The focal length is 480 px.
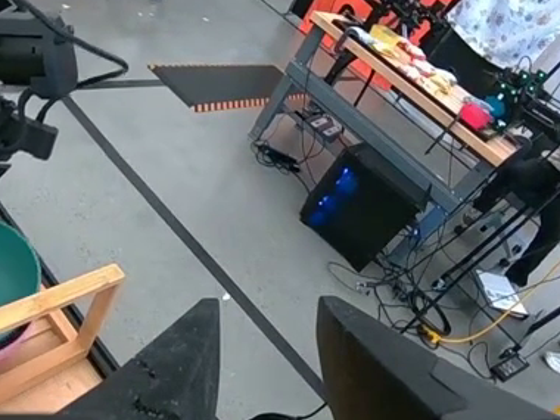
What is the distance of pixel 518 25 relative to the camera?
3.972 metres

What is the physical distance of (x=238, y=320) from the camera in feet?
6.233

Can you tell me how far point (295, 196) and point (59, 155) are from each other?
1340 millimetres

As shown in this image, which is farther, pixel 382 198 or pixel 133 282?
pixel 382 198

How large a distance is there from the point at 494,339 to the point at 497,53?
7.931 ft

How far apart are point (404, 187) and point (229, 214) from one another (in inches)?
33.55

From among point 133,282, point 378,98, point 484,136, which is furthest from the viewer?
point 378,98

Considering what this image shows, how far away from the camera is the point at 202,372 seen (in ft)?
0.236

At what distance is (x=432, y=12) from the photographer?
3204mm

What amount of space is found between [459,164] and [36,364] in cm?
277.5

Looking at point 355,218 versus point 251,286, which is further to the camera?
point 355,218

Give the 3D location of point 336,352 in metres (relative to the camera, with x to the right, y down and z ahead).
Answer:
(0.011, 0.028, 0.092)

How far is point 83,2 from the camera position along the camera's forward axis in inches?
129.85

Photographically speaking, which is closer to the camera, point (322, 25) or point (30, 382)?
point (30, 382)

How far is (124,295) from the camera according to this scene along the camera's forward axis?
1.693 m

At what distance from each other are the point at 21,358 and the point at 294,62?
8.356 feet

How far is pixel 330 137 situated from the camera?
9.785 ft

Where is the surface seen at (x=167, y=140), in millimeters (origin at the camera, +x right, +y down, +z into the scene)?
(-621, -378, 2575)

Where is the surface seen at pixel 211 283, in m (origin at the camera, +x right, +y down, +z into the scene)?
(-0.290, 0.310, 1.965)

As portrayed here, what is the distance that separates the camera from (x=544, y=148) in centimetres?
263.0

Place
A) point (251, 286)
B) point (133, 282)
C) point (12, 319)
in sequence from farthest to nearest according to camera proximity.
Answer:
1. point (251, 286)
2. point (133, 282)
3. point (12, 319)

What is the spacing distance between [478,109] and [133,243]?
1.761m

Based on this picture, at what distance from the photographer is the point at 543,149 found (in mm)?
2627
